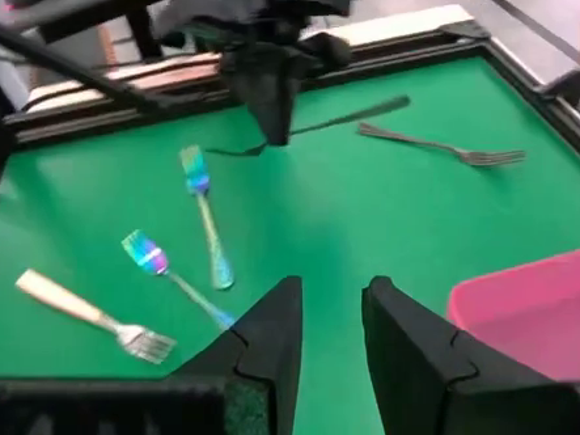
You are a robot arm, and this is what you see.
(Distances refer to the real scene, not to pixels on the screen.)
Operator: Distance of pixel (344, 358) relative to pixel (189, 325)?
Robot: approximately 14.8 centimeters
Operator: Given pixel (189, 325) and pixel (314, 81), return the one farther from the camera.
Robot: pixel (314, 81)
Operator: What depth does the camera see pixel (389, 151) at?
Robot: approximately 53.1 centimeters
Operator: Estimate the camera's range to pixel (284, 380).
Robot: approximately 7.4 centimeters
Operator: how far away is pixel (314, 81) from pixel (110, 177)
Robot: approximately 31.7 centimeters
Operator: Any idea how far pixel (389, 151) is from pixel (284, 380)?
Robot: approximately 48.7 centimeters
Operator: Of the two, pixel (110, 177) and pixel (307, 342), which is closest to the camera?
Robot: pixel (307, 342)
